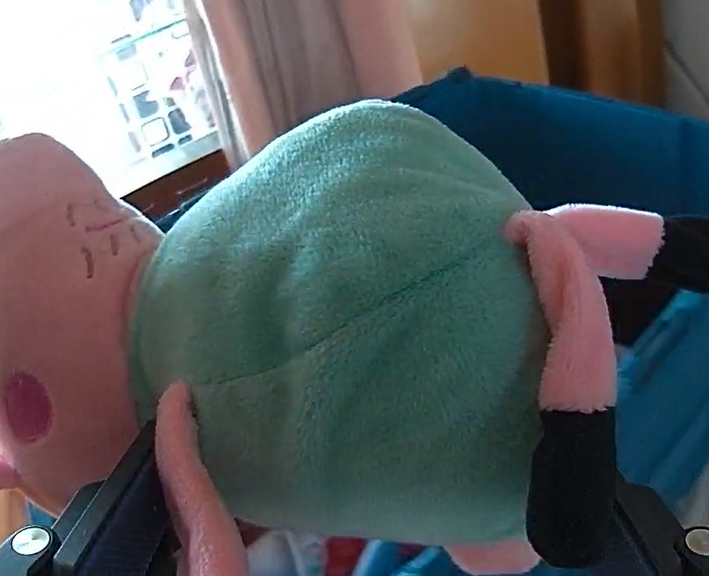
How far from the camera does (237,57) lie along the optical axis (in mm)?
1134

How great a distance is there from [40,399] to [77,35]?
1.469 meters

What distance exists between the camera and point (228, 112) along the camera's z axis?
1.268m

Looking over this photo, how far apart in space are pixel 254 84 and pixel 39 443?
1.189 meters

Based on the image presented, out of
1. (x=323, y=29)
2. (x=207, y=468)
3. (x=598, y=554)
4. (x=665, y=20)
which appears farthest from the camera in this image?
(x=323, y=29)

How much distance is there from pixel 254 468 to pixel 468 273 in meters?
0.051

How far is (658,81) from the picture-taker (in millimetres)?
560

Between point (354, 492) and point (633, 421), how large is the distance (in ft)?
0.521

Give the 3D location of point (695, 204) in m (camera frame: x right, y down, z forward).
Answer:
(0.316, -0.076, 0.428)

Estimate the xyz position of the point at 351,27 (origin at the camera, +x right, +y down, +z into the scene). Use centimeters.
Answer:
(-1.1, -67.9, 130.1)

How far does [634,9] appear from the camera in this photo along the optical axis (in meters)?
0.504

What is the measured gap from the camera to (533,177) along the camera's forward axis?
58.5 centimetres

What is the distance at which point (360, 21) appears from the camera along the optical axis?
126.0cm

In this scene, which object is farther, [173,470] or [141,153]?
[141,153]

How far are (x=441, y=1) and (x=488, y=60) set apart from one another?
12.1 cm

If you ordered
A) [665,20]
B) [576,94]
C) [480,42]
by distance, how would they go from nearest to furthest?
[576,94] < [665,20] < [480,42]

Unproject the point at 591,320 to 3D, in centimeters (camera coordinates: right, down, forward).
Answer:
(3.7, 0.5, 7.8)

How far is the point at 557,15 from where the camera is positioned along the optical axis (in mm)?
580

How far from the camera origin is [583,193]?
0.534 metres

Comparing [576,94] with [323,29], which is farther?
[323,29]

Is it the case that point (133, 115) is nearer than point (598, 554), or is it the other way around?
point (598, 554)

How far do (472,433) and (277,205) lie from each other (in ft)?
0.182

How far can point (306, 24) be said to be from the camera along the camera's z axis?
1.264 metres
